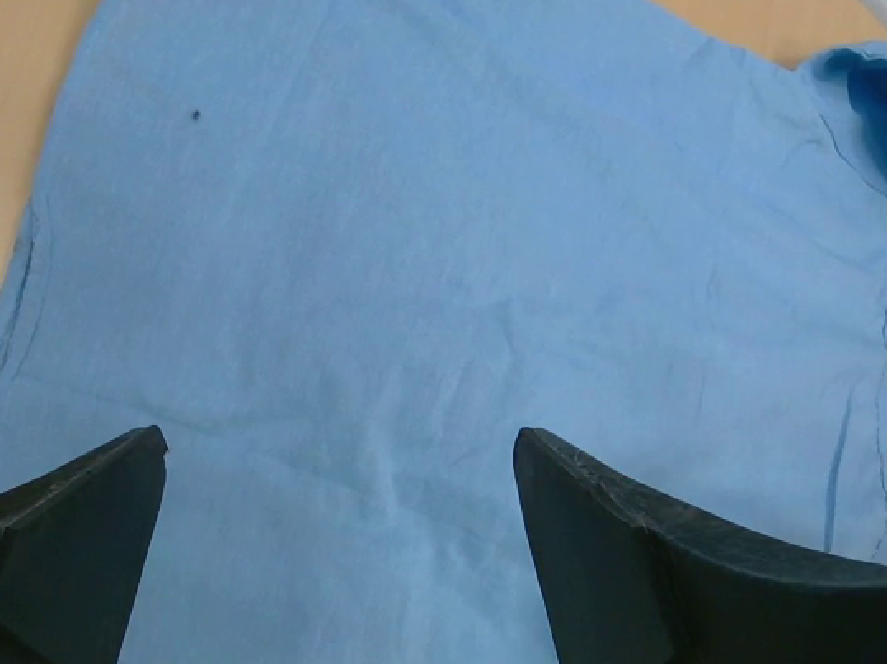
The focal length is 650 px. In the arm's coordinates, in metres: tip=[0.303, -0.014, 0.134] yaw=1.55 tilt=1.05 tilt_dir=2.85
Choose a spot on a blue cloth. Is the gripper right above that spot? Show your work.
Blue cloth: pixel (365, 221)
Going straight down, the gripper lands at: (222, 439)
Offset right in the image ≈ 0.061 m
Offset up in the image ≈ 0.097 m
Image right, in the arm's axes = (cos(yaw), sin(yaw)) = (cos(1.55), sin(1.55)) = (0.021, 1.000)
Image up, in the arm's axes = (-sin(yaw), cos(yaw)) = (-1.000, 0.021)
Move = offset right × image right + offset up × image up = 0.061 × (0.021, 1.000) + 0.097 × (-1.000, 0.021) = (-0.096, 0.063) m
Target = tip + move = (0.303, -0.014) + (-0.096, 0.063) = (0.207, 0.049) m
Distance to move = √((-0.096)² + 0.063²) = 0.115 m
Lined up (within 0.02 m)? 0.115 ≥ 0.02, so no
